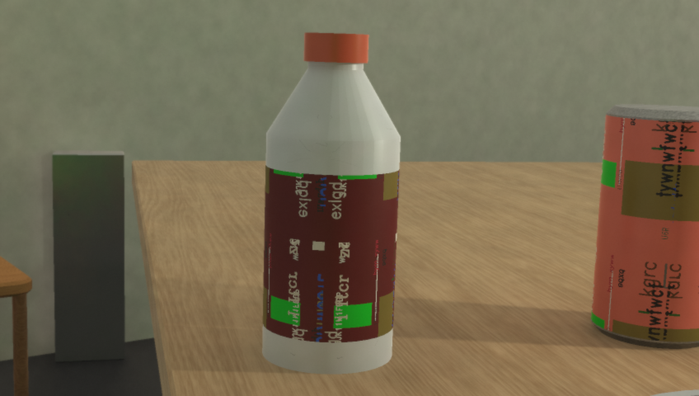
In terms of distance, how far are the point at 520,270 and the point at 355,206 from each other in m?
0.267

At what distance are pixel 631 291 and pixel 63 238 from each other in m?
2.465

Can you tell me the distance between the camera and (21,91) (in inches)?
107.87

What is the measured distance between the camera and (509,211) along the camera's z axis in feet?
2.998

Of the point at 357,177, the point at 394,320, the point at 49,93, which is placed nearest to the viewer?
the point at 357,177

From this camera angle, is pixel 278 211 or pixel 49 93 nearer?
pixel 278 211

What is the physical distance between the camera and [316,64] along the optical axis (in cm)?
44.1

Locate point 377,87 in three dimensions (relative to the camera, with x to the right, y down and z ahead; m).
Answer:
(0.102, -0.397, 3.445)

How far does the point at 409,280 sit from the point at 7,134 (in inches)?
92.46

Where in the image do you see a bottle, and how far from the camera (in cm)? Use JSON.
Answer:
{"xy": [330, 217], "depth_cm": 42.9}

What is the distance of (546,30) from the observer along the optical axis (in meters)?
3.877

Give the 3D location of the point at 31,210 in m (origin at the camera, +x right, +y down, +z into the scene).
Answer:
(-0.926, 0.037, 2.805)

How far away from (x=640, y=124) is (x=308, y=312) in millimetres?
193

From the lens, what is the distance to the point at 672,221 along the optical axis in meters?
0.482

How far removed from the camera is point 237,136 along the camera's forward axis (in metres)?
3.153

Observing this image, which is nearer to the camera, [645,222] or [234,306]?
[645,222]

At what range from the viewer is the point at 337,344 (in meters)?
0.439

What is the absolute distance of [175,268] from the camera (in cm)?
63.8
